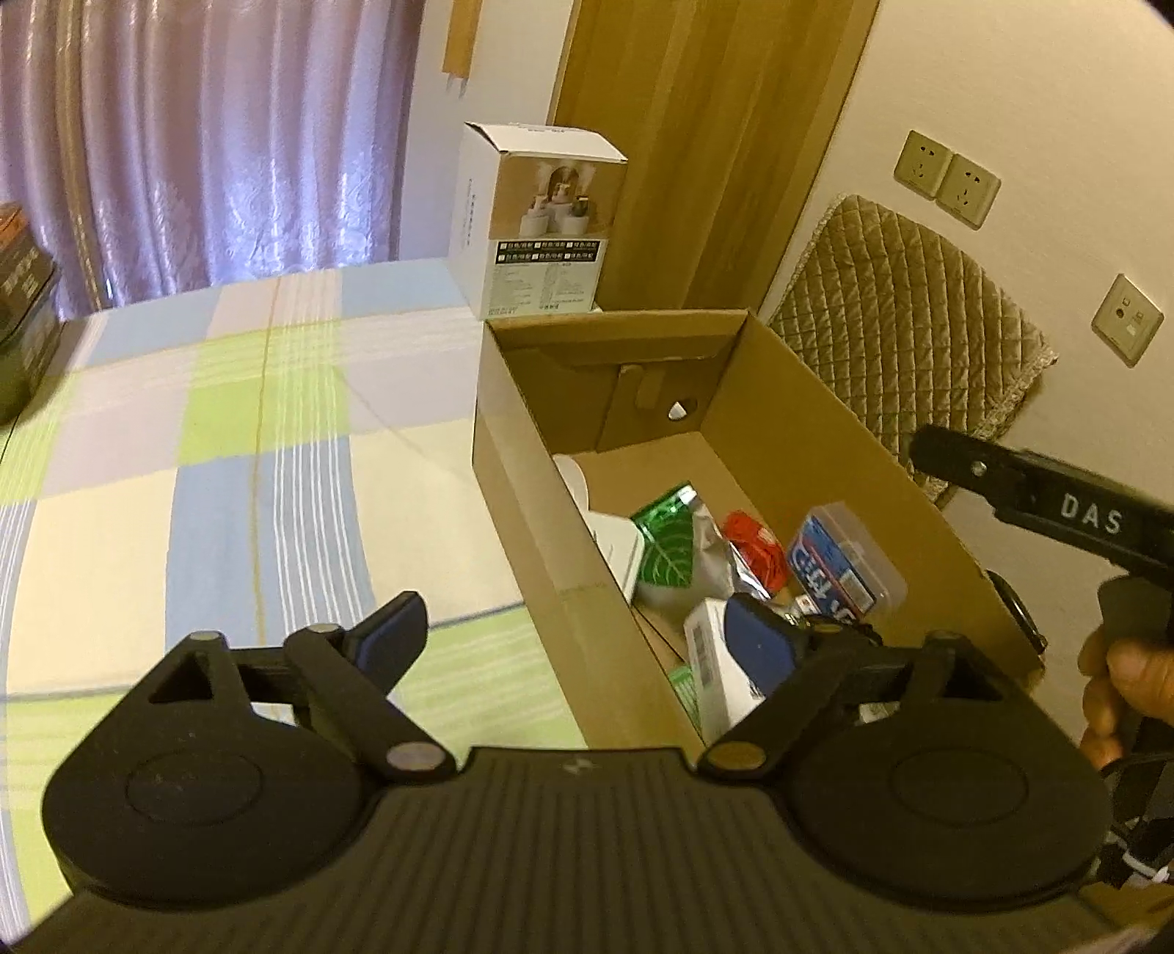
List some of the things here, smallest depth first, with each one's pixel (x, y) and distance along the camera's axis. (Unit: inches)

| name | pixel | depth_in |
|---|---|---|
| small white box | [725, 695] | 9.0 |
| clear plastic container | [834, 558] | 12.4 |
| green foil packet | [687, 561] | 13.0 |
| red plastic package | [756, 543] | 15.0 |
| open cardboard box | [647, 404] | 16.7 |
| small white box | [535, 207] | 18.5 |
| wall socket | [968, 190] | 21.8 |
| wall socket | [923, 163] | 23.7 |
| quilted beige chair cover | [905, 326] | 26.1 |

